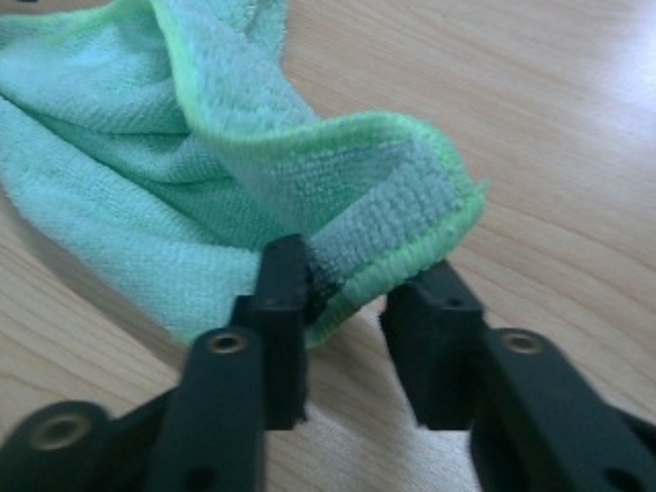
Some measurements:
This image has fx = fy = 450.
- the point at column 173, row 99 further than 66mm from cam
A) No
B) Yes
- B
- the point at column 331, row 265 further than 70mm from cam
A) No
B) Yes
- B
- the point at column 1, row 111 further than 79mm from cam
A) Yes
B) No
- A
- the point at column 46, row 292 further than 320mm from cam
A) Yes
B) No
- B
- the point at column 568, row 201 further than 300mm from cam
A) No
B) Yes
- A
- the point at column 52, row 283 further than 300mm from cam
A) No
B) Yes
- A
